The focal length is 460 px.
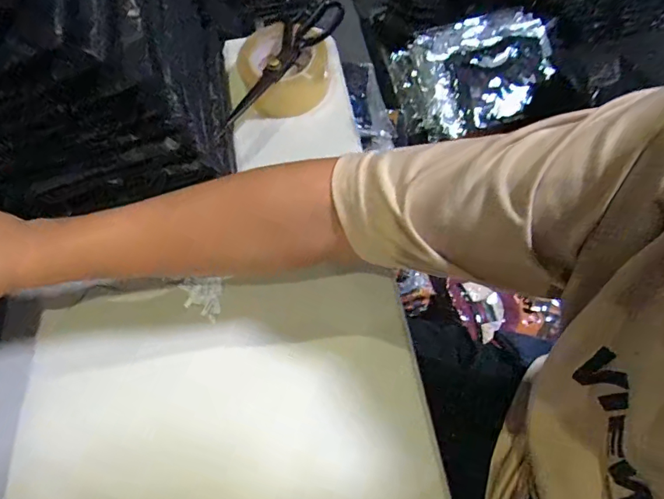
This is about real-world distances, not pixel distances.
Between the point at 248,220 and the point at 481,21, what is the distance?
0.903m

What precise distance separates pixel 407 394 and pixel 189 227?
0.248 meters

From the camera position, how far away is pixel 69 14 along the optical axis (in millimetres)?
324

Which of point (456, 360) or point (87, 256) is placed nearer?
point (87, 256)

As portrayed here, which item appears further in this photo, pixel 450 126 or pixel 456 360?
pixel 450 126

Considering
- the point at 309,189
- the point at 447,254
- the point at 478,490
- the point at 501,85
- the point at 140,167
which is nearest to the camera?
the point at 447,254

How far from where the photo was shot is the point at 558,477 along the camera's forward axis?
0.373 metres

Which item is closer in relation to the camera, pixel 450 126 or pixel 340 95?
pixel 340 95

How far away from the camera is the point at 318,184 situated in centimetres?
34.2

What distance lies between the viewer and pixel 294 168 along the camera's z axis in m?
0.357

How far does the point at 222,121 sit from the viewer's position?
541 mm

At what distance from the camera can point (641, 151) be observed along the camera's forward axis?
0.776 feet

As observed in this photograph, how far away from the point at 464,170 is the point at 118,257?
0.263m

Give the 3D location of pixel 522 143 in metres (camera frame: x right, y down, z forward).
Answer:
(0.118, -0.065, 0.285)

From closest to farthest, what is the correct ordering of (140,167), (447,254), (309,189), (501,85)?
(447,254) < (309,189) < (140,167) < (501,85)

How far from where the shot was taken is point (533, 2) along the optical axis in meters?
1.164

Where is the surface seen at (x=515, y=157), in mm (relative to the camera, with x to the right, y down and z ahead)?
(112, -56, 283)

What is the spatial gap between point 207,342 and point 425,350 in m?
0.290

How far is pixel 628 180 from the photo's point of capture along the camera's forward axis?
240 millimetres

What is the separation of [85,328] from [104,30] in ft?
0.952

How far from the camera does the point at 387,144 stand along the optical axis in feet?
2.814

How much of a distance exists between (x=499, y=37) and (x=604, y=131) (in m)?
0.857

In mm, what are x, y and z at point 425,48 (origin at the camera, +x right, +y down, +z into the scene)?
(207, -445, 1023)
